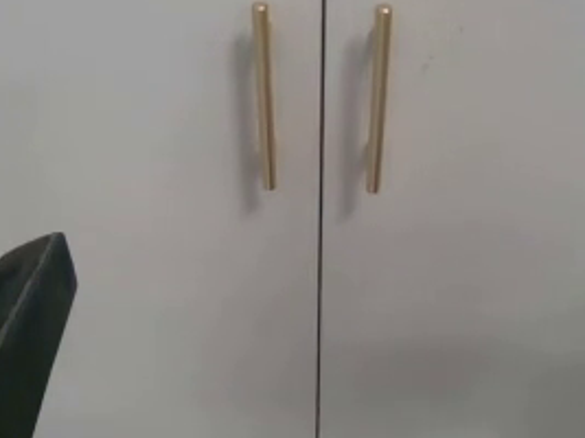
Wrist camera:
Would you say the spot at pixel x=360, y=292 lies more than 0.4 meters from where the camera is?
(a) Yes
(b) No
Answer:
(a)
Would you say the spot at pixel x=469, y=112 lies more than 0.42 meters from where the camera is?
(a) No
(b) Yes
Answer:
(b)
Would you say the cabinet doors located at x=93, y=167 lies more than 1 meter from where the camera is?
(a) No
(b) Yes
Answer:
(a)
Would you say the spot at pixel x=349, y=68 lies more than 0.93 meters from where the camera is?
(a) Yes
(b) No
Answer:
(b)
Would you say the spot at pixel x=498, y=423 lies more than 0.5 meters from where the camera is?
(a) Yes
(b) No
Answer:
(a)
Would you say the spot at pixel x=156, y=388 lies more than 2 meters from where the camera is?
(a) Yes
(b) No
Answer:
(b)
